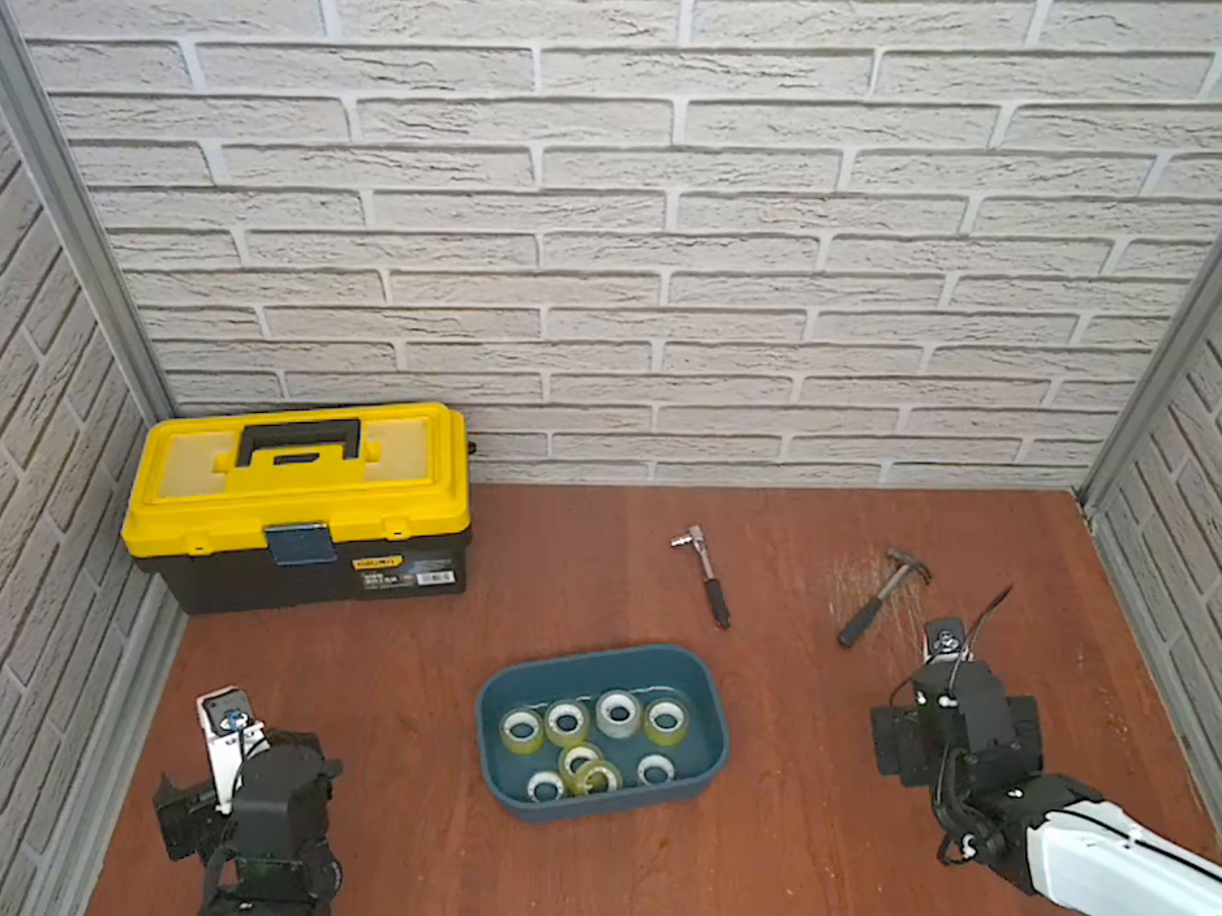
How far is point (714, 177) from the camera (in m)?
0.947
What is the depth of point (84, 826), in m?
0.983
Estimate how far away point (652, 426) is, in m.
1.196
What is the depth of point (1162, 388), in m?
1.105
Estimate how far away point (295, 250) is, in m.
1.014
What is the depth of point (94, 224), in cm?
96.9
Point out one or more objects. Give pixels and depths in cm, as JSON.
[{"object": "teal plastic storage box", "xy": [569, 735], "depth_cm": 97.8}, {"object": "red black ratchet wrench", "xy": [718, 600], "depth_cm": 111.0}, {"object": "yellow black toolbox", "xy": [241, 508], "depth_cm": 98.8}]
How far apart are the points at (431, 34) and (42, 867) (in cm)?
88.2
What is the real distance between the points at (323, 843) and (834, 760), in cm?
53.6
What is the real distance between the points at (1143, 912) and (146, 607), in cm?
108.0
